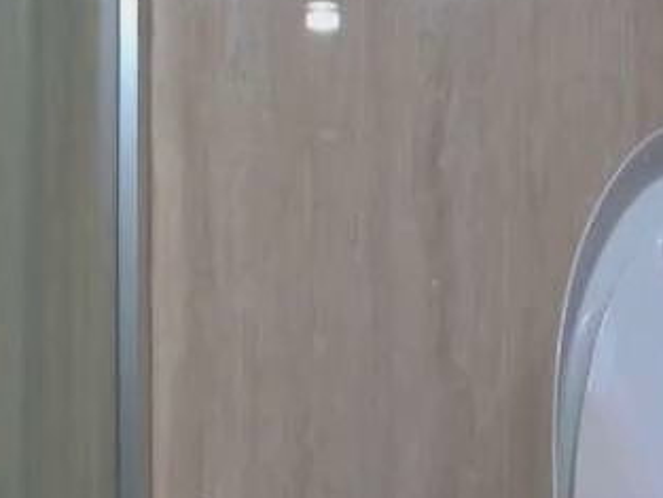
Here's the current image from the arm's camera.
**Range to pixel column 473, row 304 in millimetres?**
795 mm

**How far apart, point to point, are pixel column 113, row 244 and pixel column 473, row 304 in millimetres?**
404 mm

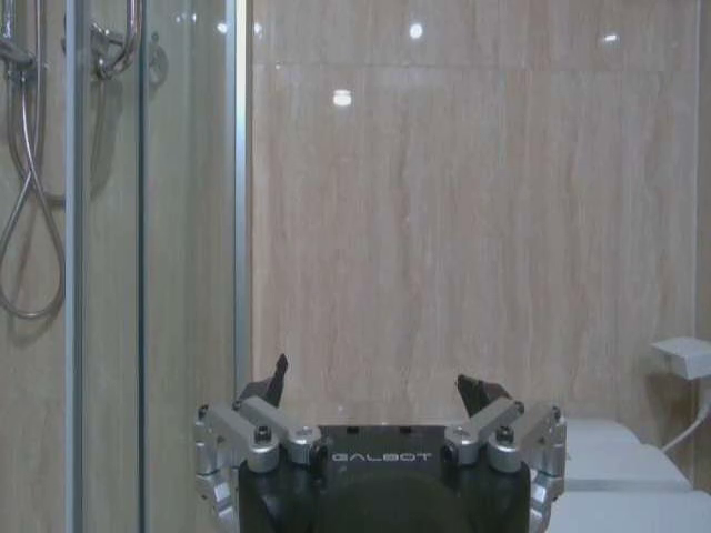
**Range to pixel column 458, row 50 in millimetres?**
831 mm

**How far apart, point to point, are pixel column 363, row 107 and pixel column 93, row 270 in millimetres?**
609 mm

